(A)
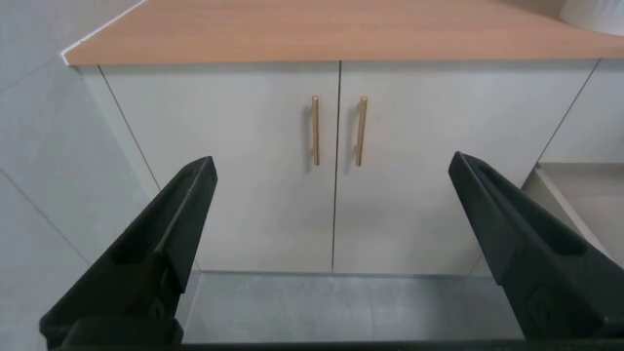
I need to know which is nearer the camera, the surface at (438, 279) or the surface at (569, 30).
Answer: the surface at (569, 30)
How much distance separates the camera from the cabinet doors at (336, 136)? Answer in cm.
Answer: 58.8cm
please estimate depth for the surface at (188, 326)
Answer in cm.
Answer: 92.2cm
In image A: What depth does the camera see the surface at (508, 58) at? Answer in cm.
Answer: 46.2cm
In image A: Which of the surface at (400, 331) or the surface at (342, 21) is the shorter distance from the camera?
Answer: the surface at (342, 21)
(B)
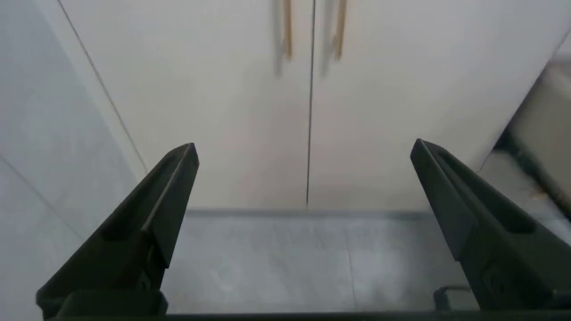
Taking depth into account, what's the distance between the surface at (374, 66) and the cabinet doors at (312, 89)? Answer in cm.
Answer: 11.5cm
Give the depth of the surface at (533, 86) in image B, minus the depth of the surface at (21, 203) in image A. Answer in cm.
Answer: 8.2cm
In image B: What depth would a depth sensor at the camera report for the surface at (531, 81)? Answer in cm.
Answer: 49.7cm
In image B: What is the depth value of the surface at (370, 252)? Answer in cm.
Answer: 79.1cm
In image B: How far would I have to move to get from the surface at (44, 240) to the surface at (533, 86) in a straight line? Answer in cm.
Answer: 89.3cm
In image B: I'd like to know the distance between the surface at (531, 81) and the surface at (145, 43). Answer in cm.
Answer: 68.2cm
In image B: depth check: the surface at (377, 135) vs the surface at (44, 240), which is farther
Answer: the surface at (377, 135)
